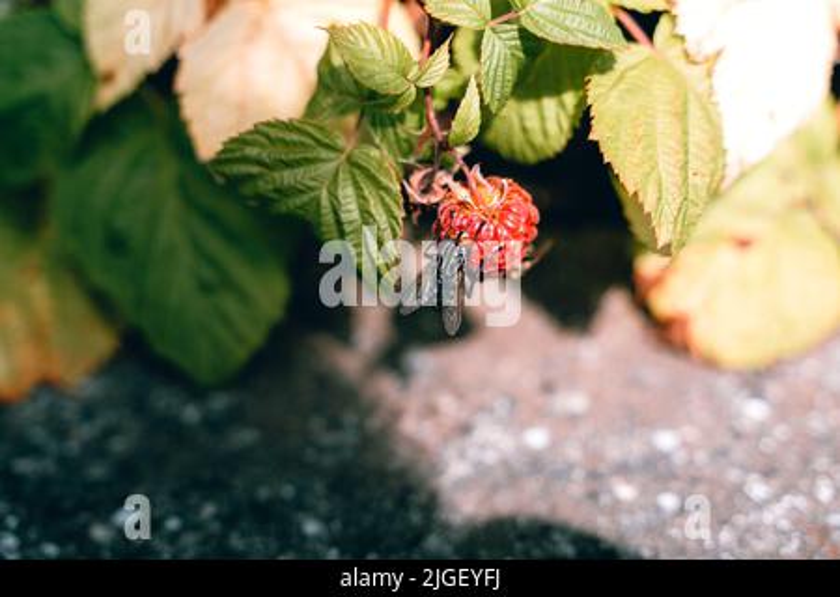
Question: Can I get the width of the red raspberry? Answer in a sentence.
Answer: The width across the red raspberry works out to 1.5 centimetres.

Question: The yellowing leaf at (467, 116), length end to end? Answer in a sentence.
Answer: The length of the yellowing leaf at (467, 116) is about 1.0 centimetres.

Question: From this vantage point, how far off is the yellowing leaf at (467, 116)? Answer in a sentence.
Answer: In camera coordinates, the yellowing leaf at (467, 116) has a depth of 22.1 centimetres.

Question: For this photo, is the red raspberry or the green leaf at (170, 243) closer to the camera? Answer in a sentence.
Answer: Between the red raspberry and the green leaf at (170, 243), the lens is nearest to the red raspberry.

